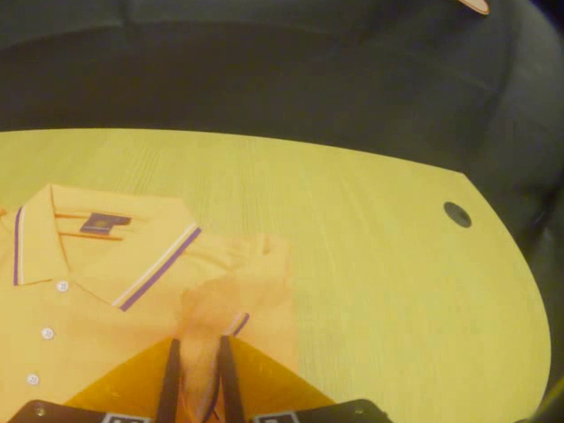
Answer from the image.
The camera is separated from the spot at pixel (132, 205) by 230 mm.
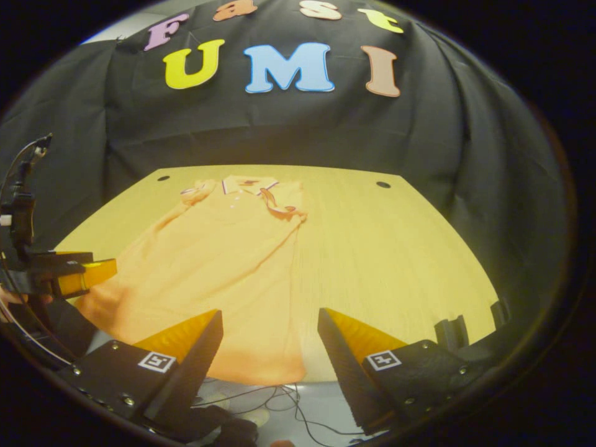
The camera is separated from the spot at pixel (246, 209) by 458 mm.
